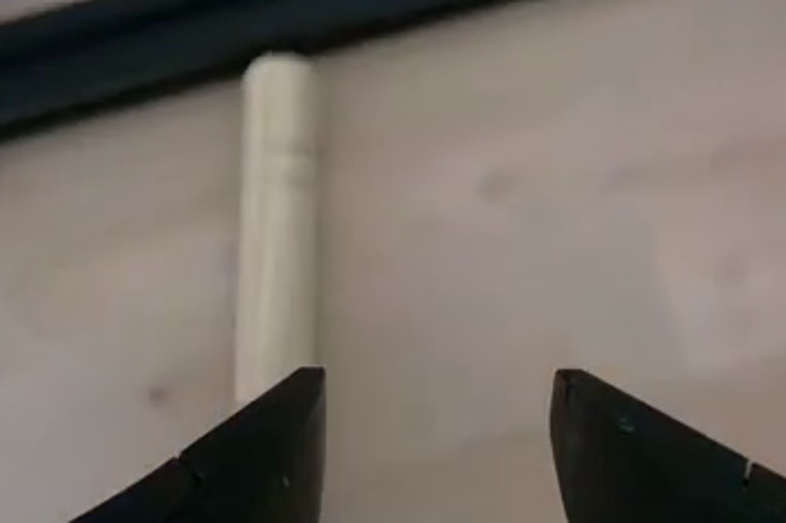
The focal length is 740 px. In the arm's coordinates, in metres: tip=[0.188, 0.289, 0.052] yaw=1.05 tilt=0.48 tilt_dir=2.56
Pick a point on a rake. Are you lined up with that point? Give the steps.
Rake: pixel (277, 218)
Spot straight below the gripper: (408, 390)
Error right in the picture ≈ -0.029 m
Error up in the picture ≈ 0.037 m
Picture right, in the arm's axes = (cos(yaw), sin(yaw)) = (cos(1.05), sin(1.05)) = (0.498, 0.867)
Picture up, in the arm's axes = (-sin(yaw), cos(yaw)) = (-0.867, 0.498)
Move = error right × picture right + error up × picture up = -0.029 × (0.498, 0.867) + 0.037 × (-0.867, 0.498) = (-0.047, -0.007) m
New position = tip + move = (0.188, 0.289) + (-0.047, -0.007) = (0.141, 0.282) m
Length of the move = √((-0.047)² + (-0.007)²) = 0.048 m
Lined up (within 0.02 m)? 0.048 ≥ 0.02, so no
